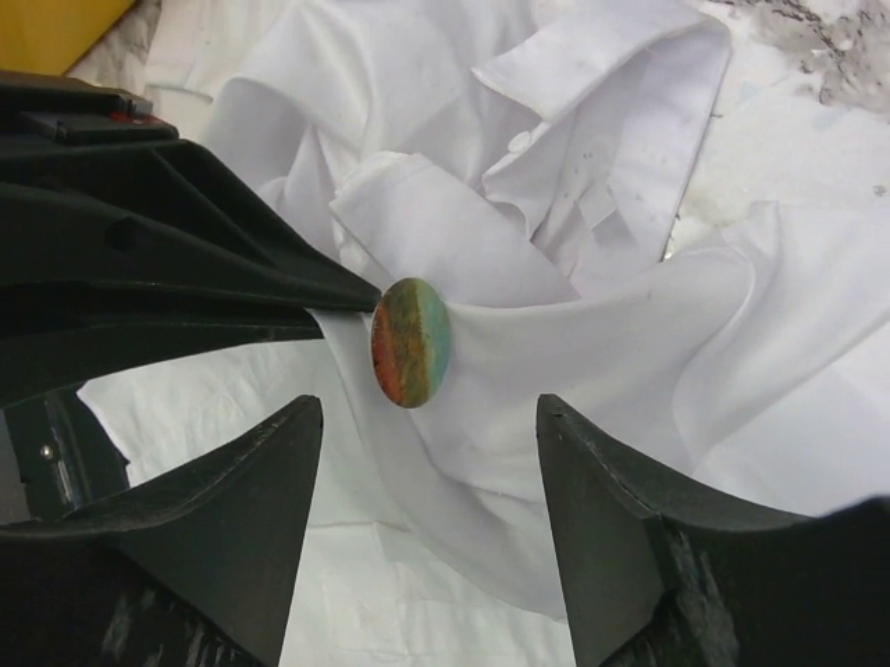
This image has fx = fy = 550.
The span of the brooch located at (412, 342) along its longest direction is 42 mm.
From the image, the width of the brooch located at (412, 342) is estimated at 28 mm.
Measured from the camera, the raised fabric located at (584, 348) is 201 mm away.
